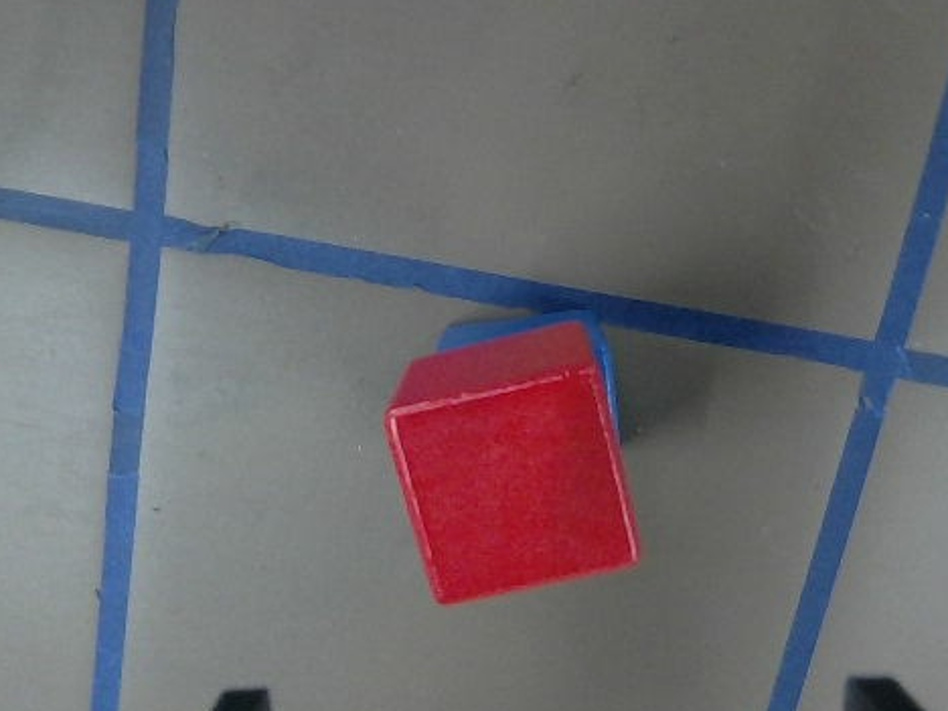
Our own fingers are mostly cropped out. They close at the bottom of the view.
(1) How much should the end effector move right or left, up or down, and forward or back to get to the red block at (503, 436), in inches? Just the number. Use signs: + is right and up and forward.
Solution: -0.3, +1.4, +2.1
